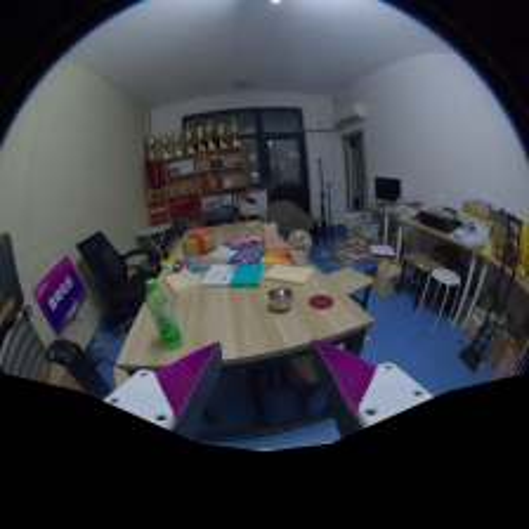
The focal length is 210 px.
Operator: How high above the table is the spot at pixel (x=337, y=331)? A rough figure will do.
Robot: 0cm
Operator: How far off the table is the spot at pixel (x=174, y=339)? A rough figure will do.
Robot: 4cm
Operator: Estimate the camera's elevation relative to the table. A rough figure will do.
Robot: 41cm
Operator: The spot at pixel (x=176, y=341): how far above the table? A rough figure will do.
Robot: 3cm
